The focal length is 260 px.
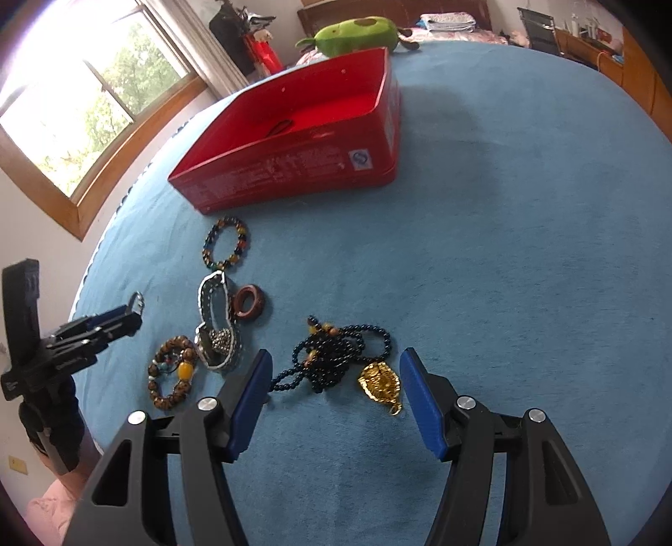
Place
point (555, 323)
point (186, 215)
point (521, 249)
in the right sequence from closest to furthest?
point (555, 323)
point (521, 249)
point (186, 215)

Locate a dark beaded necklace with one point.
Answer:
(332, 358)

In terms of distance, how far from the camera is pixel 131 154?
1.026 meters

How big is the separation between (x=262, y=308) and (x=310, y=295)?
0.040 m

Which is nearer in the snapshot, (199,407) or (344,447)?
(199,407)

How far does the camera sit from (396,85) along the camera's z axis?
0.239 m

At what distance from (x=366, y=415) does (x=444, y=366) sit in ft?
0.172

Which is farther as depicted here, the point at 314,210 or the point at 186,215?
the point at 186,215

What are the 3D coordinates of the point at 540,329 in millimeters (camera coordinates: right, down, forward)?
(122, 25, 117)

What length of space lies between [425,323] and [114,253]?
582 mm

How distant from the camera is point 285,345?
171mm

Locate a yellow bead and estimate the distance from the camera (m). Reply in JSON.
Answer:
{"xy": [186, 370], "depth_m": 0.182}

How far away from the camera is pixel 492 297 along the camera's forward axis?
0.449 ft

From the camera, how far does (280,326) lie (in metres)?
0.179

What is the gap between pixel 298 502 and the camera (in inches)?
4.73

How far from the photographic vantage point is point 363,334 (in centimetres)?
15.6

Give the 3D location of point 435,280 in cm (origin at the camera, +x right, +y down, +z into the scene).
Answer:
(6.3, -0.4, 15.5)

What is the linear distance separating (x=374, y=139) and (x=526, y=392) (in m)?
0.192

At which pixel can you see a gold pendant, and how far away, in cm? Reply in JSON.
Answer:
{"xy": [380, 384], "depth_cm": 13.5}

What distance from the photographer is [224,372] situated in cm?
17.9

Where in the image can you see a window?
[84, 96]
